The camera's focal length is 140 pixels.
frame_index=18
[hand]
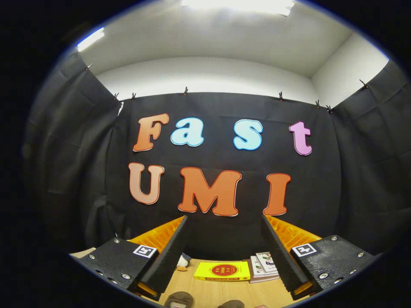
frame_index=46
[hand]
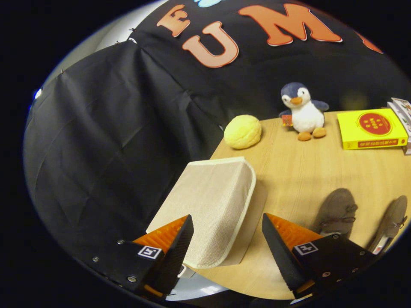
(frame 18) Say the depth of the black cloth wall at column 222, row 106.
1022 mm
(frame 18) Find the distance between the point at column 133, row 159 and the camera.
1023 mm
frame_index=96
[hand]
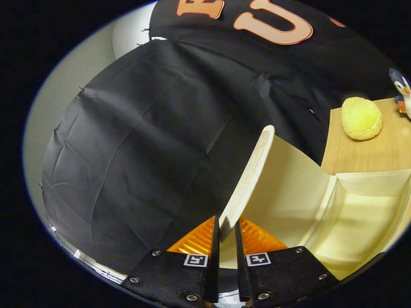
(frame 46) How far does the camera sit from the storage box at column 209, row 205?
249 mm
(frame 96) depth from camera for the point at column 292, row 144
816 mm
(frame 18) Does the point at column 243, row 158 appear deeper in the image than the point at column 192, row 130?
no
